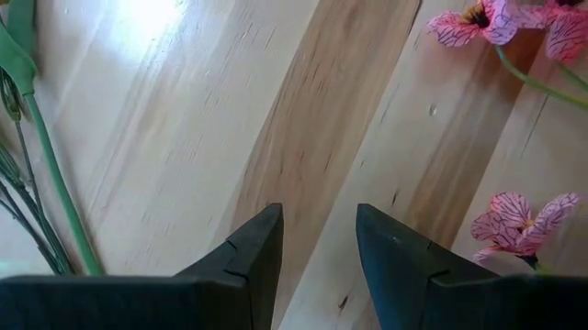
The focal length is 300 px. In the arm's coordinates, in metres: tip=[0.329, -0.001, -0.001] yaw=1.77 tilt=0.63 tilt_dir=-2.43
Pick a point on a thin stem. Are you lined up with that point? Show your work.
Thin stem: pixel (564, 70)
Spot straight below the gripper: (330, 220)
Offset right in the image ≈ 0.082 m
Offset up in the image ≈ 0.050 m
Image right, in the arm's axes = (cos(yaw), sin(yaw)) = (cos(1.77), sin(1.77)) = (-0.198, 0.980)
Image up, in the arm's axes = (-sin(yaw), cos(yaw)) = (-0.980, -0.198)
Move = offset right · image right + offset up · image up = 0.082 · (-0.198, 0.980) + 0.050 · (-0.980, -0.198) = (-0.065, 0.070) m
New position = tip + move = (0.329, -0.001) + (-0.065, 0.070) = (0.264, 0.069) m
Length of the move = √((-0.065)² + 0.070²) = 0.096 m
Lined up (within 0.02 m)? 0.096 ≥ 0.02, so no
